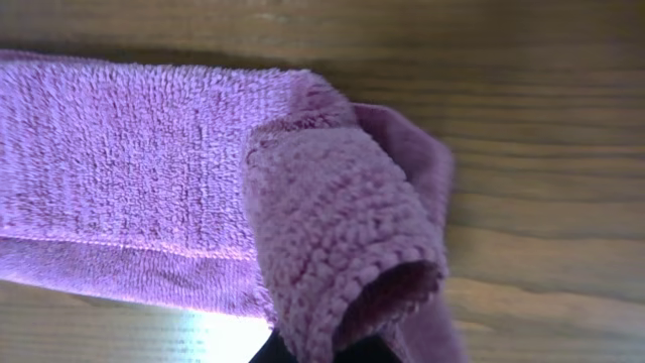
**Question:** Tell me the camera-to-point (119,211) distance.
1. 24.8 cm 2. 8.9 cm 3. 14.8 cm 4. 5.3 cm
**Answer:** 3.

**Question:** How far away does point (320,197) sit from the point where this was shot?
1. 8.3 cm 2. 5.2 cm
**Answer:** 1.

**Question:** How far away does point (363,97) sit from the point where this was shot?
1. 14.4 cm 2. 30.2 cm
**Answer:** 1.

